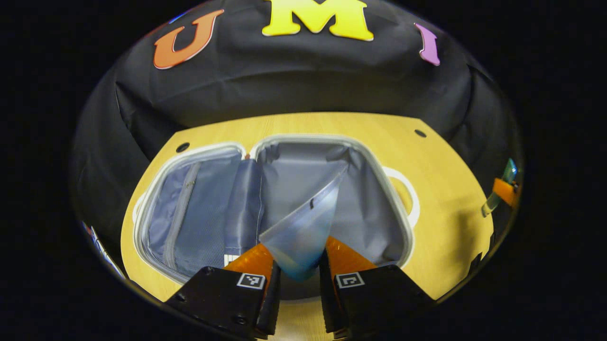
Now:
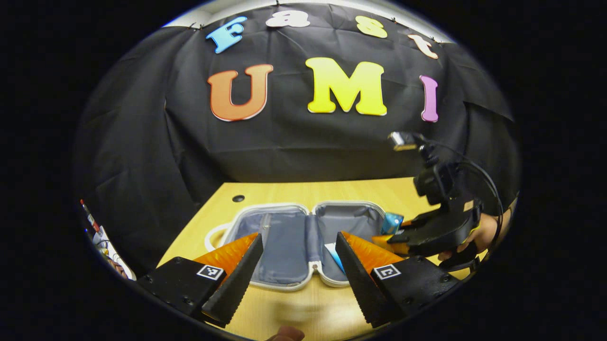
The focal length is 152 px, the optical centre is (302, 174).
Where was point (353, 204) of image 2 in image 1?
[324, 141]
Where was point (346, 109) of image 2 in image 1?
[315, 29]
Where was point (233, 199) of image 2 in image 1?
[177, 149]
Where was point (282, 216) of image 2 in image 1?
[214, 164]
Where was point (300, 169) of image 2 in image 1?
[256, 101]
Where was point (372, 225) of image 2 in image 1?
[355, 177]
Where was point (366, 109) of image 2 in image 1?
[344, 32]
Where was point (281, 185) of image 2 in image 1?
[235, 125]
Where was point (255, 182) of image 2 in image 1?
[206, 124]
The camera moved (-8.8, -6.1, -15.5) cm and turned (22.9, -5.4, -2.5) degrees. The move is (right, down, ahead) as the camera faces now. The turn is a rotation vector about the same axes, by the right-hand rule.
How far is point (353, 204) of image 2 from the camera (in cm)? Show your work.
Match in image 1: (324, 141)
Lens distortion: too large to triangulate
Estimated depth ~ 42.8 cm
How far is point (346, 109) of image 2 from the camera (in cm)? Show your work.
Match in image 1: (315, 29)
Lens distortion: too large to triangulate
Estimated depth ~ 53.9 cm
